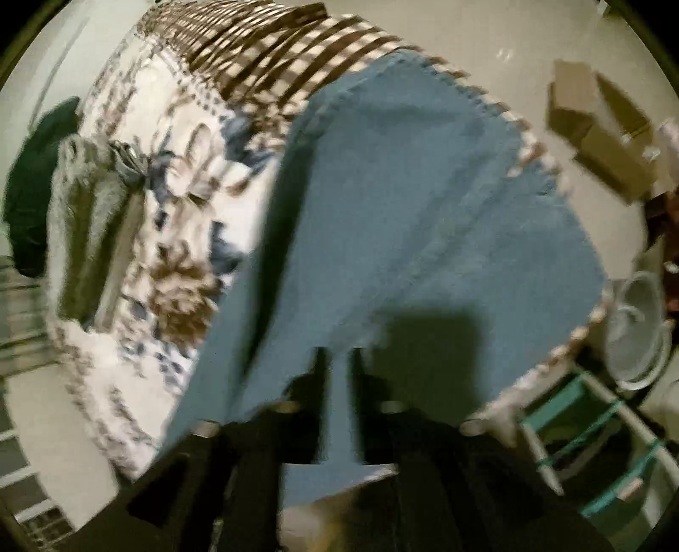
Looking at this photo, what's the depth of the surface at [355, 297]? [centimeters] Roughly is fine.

25 cm

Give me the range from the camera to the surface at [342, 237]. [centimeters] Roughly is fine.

24 cm

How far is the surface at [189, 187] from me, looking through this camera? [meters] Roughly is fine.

0.25 m

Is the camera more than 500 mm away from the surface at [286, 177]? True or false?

false

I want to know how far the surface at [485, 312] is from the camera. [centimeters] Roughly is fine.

22 cm

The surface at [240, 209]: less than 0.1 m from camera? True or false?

false

